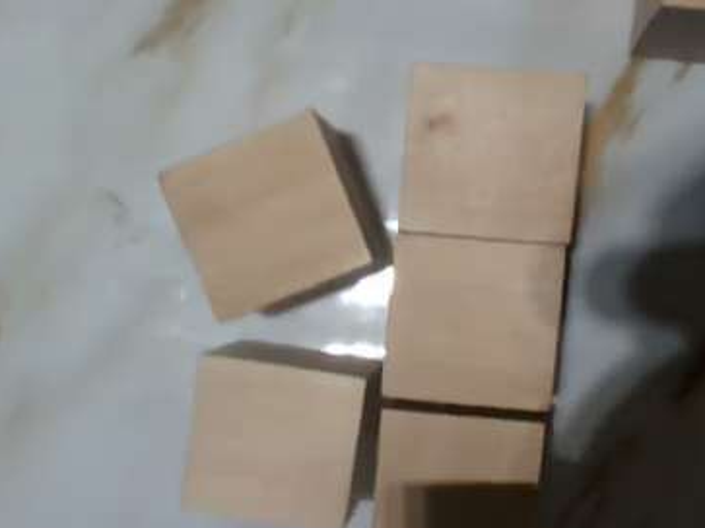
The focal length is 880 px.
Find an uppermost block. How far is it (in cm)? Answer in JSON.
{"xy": [496, 119], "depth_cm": 24.6}
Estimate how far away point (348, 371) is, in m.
0.264
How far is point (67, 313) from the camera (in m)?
0.310
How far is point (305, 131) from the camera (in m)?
0.250
